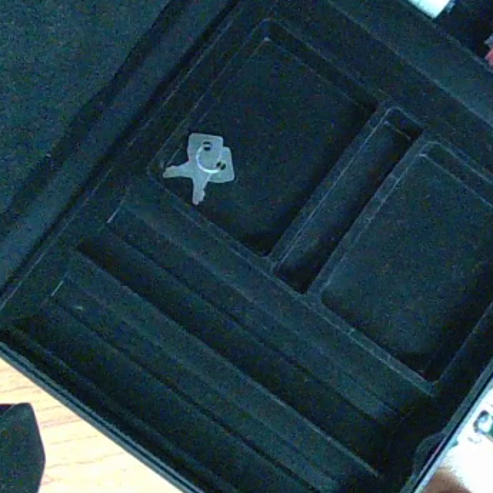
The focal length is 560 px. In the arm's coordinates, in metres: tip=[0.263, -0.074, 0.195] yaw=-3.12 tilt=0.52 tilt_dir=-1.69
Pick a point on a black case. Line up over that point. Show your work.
Black case: pixel (289, 340)
Spot straight below the gripper: (267, 340)
Offset right in the picture: about 0.010 m
Offset up in the picture: about 0.000 m
Picture right, in the arm's axes = (cos(yaw), sin(yaw)) = (cos(-3.12), sin(-3.12)) = (-1.000, -0.022)
Picture up, in the arm's axes = (-sin(yaw), cos(yaw)) = (0.022, -1.000)
Move = offset right * picture right + offset up * picture up = 0.010 * (-1.000, -0.022) + 0.000 * (0.022, -1.000) = (-0.010, 0.000) m
New position = tip + move = (0.263, -0.074) + (-0.010, 0.000) = (0.253, -0.074) m
Distance to move = sqrt((-0.010)^2 + 0.000^2) = 0.010 m
Lined up before moving (within 0.02 m)? 0.010 < 0.02, so yes
